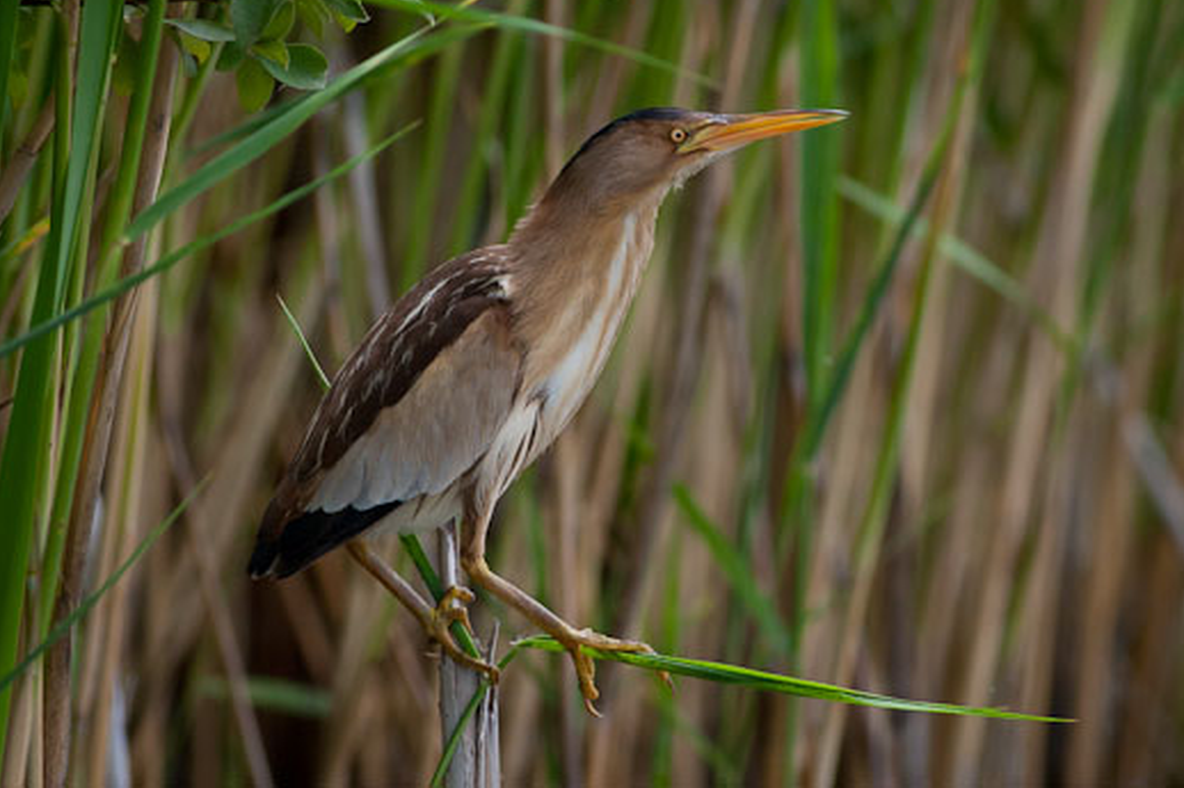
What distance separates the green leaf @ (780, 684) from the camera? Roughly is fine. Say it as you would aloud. thirty-one inches
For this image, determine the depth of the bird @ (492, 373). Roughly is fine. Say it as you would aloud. thirty-five inches
